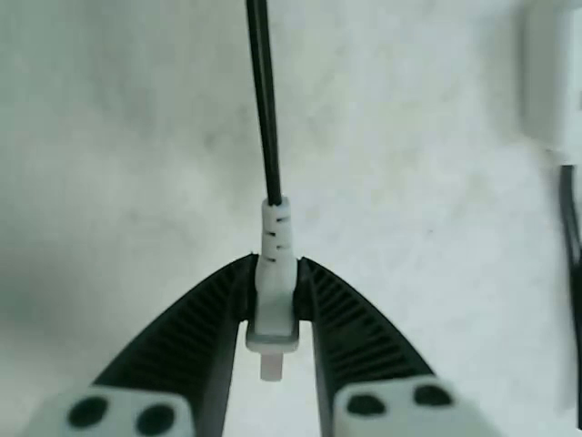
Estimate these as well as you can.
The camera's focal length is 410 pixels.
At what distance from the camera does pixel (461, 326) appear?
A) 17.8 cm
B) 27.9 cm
A) 17.8 cm
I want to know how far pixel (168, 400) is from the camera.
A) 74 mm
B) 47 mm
A) 74 mm
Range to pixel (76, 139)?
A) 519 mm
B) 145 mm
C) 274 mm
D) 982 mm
B) 145 mm
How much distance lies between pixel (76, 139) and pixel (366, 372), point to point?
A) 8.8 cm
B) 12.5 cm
B) 12.5 cm
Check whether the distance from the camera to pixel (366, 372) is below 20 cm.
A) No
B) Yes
B) Yes
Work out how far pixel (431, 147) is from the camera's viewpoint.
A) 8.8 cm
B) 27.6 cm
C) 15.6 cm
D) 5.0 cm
C) 15.6 cm
